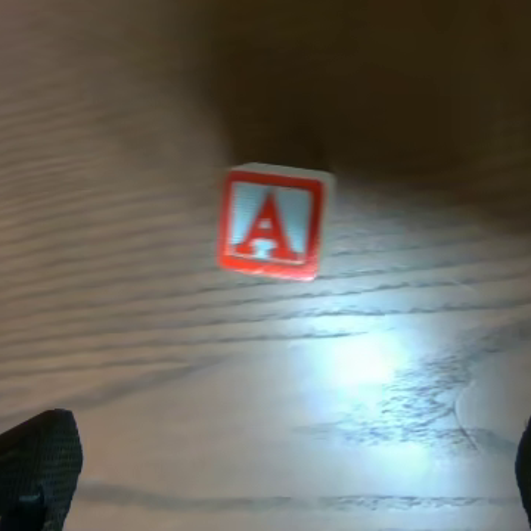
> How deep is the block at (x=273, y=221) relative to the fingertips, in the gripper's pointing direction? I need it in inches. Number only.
2.4
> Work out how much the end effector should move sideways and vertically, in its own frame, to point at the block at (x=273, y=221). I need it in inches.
left 0.2, then up 0.9
